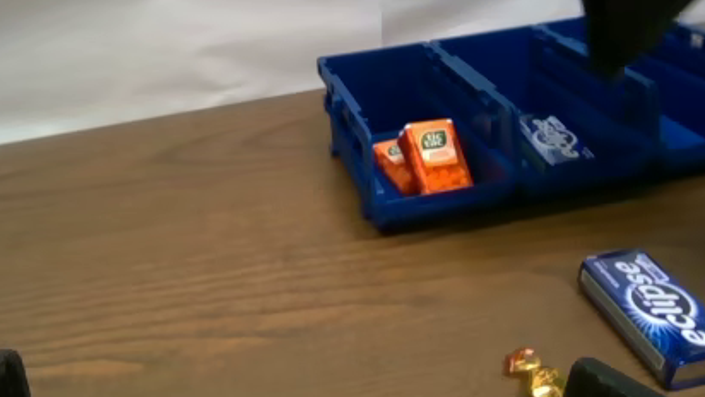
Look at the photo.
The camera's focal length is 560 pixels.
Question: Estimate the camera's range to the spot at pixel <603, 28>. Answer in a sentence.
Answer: Seen from the camera, the spot at pixel <603, 28> lies at a depth of 27.1 cm.

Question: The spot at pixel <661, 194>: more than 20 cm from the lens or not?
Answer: Yes

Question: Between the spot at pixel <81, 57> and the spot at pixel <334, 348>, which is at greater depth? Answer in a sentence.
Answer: Of the spot at pixel <81, 57> and the spot at pixel <334, 348>, the one sitting further away is the spot at pixel <81, 57>.

